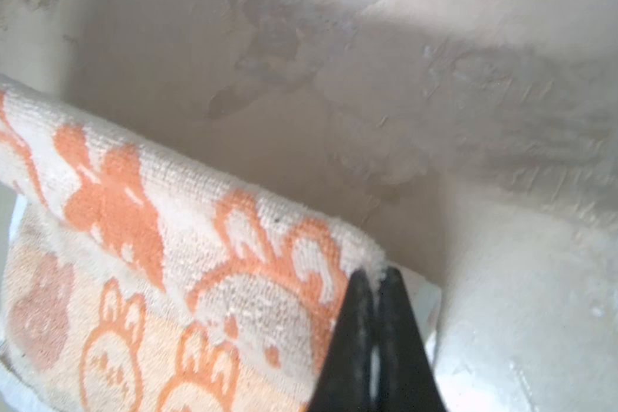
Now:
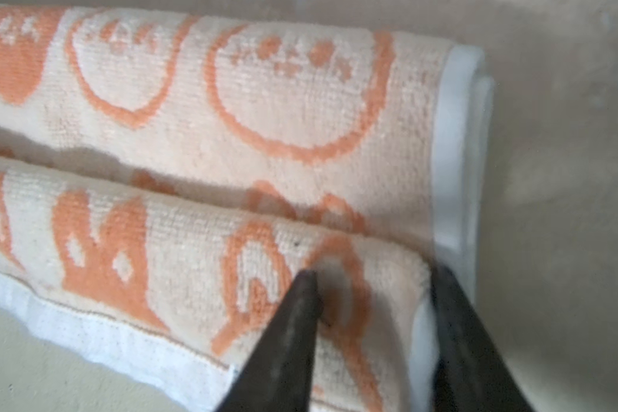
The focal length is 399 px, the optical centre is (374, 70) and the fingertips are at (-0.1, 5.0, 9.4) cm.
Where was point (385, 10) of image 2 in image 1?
[460, 220]
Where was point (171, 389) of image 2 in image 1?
out of view
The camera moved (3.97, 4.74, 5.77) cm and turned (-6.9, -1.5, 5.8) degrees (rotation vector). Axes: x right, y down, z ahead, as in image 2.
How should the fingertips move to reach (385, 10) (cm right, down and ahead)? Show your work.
Same point in image 1: (460, 220)
Lens distortion: small, but non-square pixels can throw off triangulation
Estimated depth ≈ 10.6 cm
Right of the camera = (x - centre x) · depth / focal length = (385 - 374) · 10.6 / 399 = 0.3 cm
Down from the camera = (y - centre y) · depth / focal length = (10 - 70) · 10.6 / 399 = -1.6 cm
Offset = (right, down, depth) - fingertips = (0.3, -1.6, 10.6) - (-0.1, 5.0, 9.4) = (0.4, -6.6, 1.2) cm
Between the fingers? no
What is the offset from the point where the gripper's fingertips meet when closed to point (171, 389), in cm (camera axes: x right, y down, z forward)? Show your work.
Same point in image 1: out of view, so can't triangulate
Estimated depth ≈ 12.6 cm
Right of the camera ≈ -6.4 cm
Down from the camera ≈ 9.4 cm
Offset = (right, down, depth) - fingertips = (-6.4, 9.4, 12.6) - (-0.1, 5.0, 9.4) = (-6.3, 4.4, 3.2) cm
Between the fingers? no
